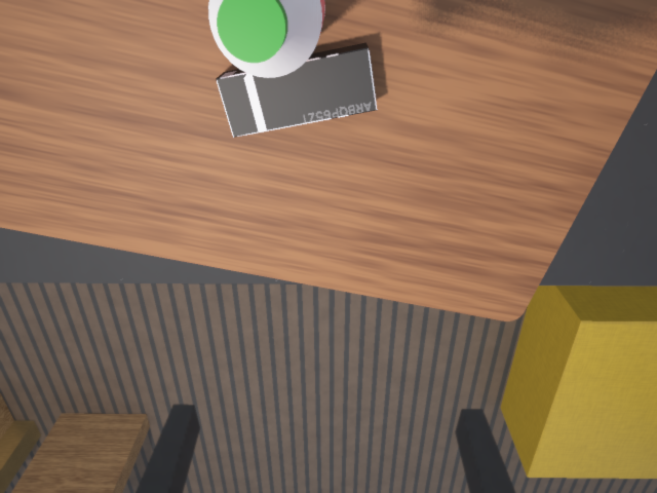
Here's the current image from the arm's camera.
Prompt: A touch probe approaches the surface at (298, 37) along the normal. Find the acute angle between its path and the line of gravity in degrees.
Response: around 62 degrees

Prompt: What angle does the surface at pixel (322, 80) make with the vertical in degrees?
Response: around 90 degrees

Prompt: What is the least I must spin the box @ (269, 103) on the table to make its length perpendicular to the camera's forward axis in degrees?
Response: around 11 degrees

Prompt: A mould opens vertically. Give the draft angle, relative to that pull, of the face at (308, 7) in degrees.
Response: around 28 degrees

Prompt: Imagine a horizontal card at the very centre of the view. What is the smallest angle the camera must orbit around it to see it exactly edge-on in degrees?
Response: around 60 degrees

